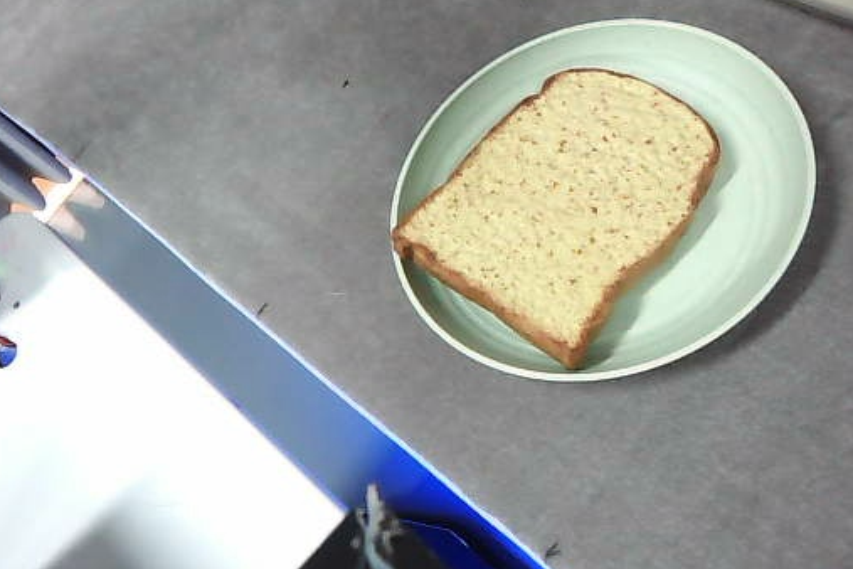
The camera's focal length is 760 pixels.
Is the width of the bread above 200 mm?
No.
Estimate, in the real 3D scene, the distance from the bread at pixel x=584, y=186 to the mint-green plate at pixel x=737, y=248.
76 mm.
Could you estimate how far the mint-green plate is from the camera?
353 mm.
